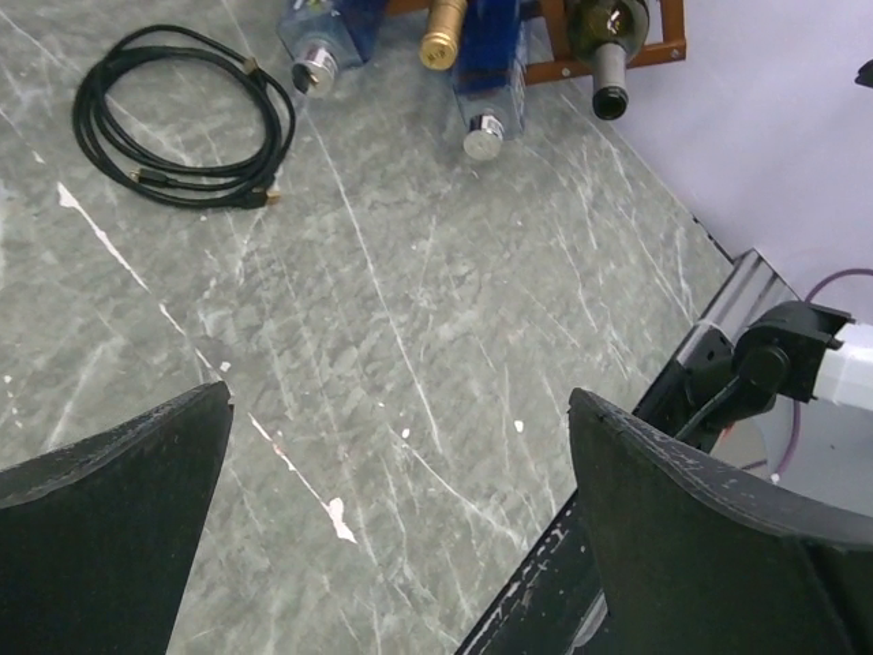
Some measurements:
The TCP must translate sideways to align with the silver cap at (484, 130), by 2 in right.
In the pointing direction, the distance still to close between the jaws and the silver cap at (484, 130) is 15 in.
